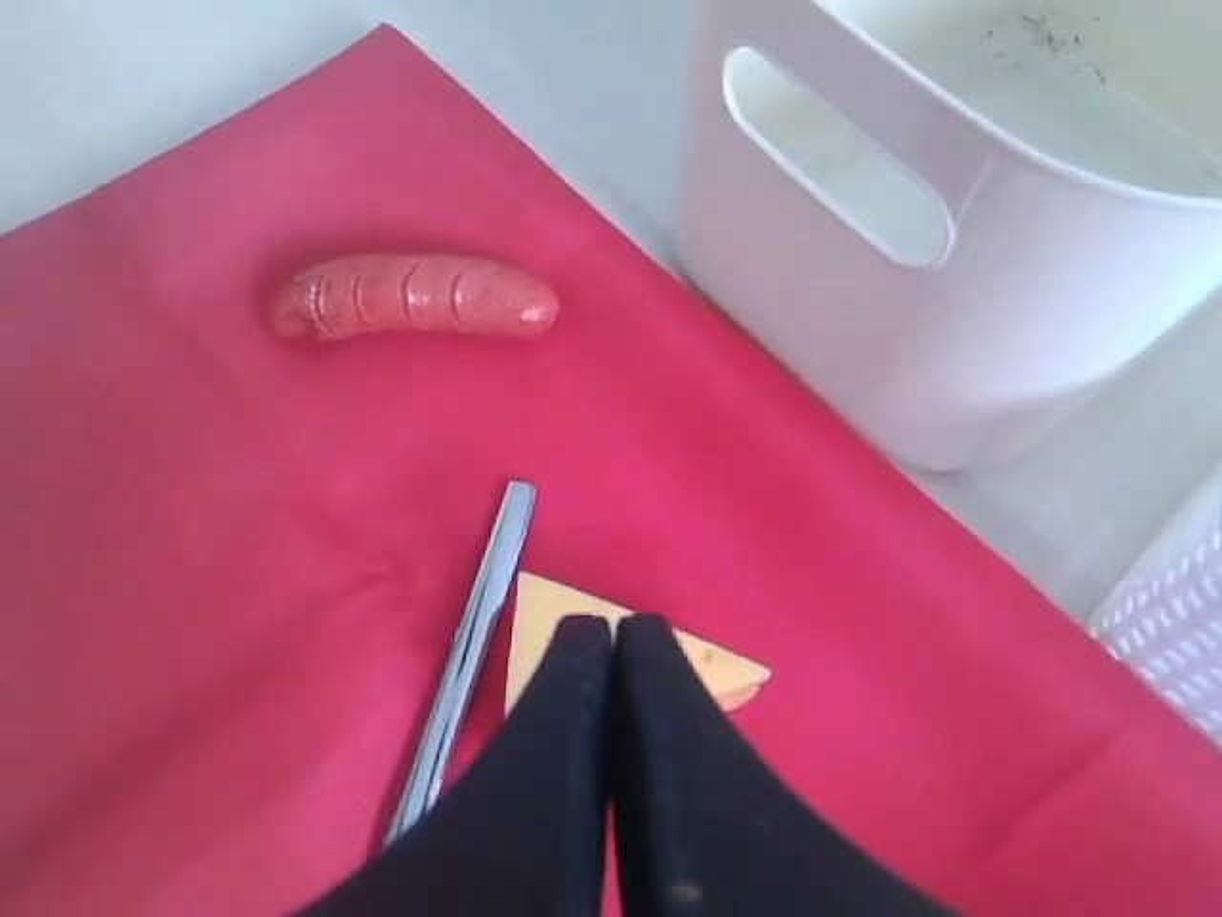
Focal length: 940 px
If the cheese wedge were picked up and set down at the sausage, it would have traveled across the image to the left.
Toward the cheese wedge, the sausage must move in the image in this vertical direction: down.
